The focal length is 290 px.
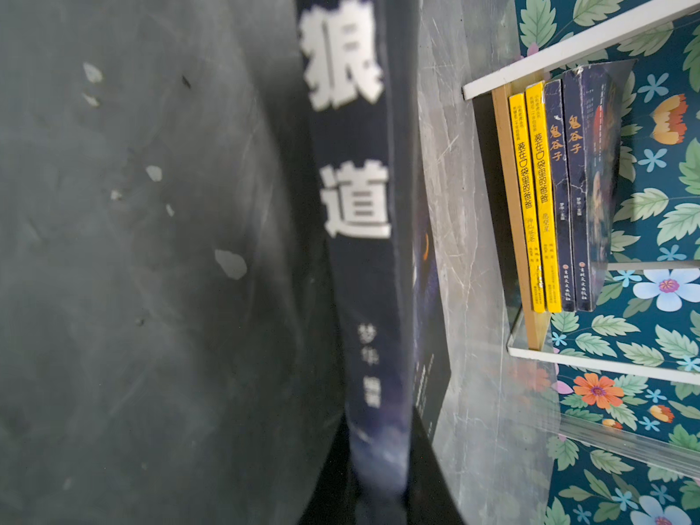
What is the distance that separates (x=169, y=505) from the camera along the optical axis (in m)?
0.102

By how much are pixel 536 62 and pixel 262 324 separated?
0.874 ft

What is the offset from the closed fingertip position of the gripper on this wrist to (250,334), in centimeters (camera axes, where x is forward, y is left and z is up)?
(2.5, 4.6, 2.2)

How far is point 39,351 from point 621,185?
0.637 metres

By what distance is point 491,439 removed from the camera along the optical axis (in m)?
0.315

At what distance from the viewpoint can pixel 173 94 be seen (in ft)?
0.332

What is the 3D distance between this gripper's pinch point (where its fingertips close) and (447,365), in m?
0.162

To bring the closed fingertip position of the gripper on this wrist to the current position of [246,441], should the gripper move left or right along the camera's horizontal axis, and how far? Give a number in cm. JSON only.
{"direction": "left", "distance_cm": 4.7}

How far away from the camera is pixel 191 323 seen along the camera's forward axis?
0.346 ft

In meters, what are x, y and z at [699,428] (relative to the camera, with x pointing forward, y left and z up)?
(0.503, -0.659, -0.296)

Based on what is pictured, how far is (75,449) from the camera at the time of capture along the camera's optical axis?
87 mm

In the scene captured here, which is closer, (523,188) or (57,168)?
(57,168)

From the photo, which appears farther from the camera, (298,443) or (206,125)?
(298,443)

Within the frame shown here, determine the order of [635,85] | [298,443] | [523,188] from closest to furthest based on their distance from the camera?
1. [298,443]
2. [523,188]
3. [635,85]

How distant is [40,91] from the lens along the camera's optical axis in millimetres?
81

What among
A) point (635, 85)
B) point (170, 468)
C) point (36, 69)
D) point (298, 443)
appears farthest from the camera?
point (635, 85)

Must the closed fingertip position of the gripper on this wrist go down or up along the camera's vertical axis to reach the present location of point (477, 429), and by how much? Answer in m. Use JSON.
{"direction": "down", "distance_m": 0.107}

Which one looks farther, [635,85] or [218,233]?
[635,85]

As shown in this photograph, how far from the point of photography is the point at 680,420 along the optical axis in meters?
0.518

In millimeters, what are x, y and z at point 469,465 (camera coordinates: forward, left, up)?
(273, -113, -178)

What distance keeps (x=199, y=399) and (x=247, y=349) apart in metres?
0.021

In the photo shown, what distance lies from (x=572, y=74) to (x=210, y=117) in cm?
26.4

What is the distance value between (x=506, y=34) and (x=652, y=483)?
800 millimetres

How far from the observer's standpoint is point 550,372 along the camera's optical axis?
21.35 inches

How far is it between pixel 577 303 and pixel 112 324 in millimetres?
350

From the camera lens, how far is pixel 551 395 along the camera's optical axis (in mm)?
549

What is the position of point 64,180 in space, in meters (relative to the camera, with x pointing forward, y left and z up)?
(0.084, 0.074, 0.020)
